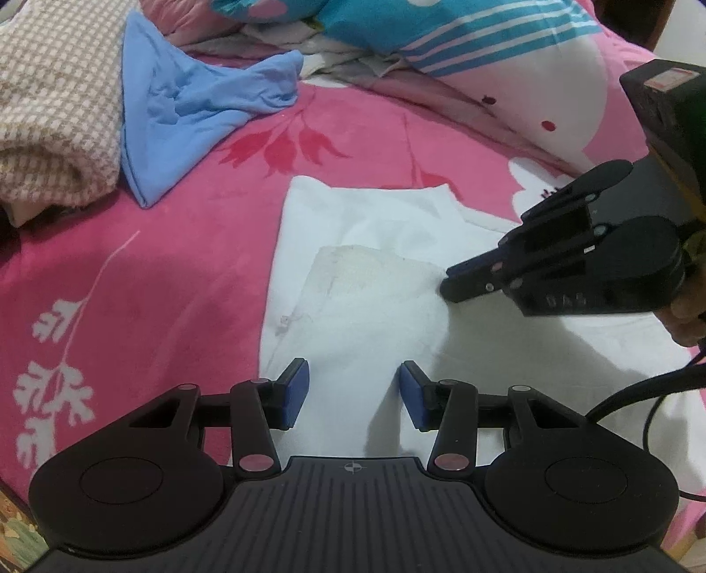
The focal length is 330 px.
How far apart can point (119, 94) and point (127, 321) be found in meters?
0.205

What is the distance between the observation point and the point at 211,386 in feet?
0.564

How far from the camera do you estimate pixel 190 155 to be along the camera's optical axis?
10.81 inches

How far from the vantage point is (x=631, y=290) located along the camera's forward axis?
0.099 meters

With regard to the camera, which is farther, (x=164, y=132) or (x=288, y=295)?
(x=164, y=132)

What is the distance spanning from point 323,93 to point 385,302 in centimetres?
38.7

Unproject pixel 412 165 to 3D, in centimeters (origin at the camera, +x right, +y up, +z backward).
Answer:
(6.6, 14.7, -35.5)

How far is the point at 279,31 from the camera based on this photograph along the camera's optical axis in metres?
0.439

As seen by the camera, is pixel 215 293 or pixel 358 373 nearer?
pixel 358 373

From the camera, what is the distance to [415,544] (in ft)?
0.137

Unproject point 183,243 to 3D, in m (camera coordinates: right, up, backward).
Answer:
(-0.133, 0.039, -0.228)

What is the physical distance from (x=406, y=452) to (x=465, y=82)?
46.7 cm

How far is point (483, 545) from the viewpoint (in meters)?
0.040

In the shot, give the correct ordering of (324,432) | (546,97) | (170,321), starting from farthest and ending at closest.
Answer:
(546,97), (170,321), (324,432)

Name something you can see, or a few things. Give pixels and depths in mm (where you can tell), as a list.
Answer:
- checked beige cloth (58, 110)
- blue garment (198, 105): 293 mm
- white garment (375, 281): 197 mm

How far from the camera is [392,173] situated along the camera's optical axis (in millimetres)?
336

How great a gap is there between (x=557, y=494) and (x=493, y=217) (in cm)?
32.6

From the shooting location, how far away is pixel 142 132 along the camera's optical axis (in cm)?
23.1
